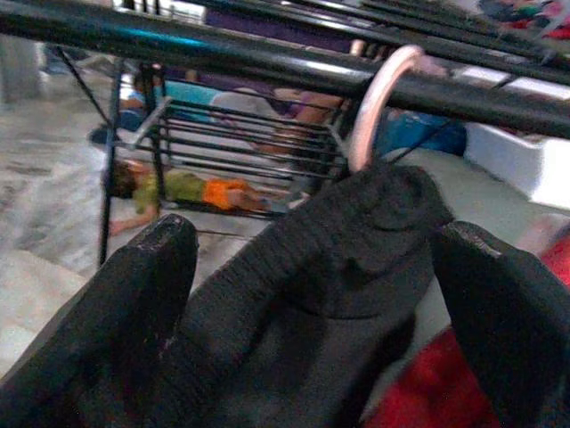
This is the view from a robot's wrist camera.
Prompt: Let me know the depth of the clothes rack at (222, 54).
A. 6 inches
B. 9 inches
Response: A.

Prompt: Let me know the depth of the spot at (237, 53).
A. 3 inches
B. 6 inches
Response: B.

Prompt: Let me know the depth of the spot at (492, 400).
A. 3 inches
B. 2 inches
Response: A.

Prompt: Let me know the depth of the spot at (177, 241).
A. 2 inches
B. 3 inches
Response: B.

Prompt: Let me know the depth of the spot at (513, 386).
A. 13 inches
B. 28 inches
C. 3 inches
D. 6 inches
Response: C.

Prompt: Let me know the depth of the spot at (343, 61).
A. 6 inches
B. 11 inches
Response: A.

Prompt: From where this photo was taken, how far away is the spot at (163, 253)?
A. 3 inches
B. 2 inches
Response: A.

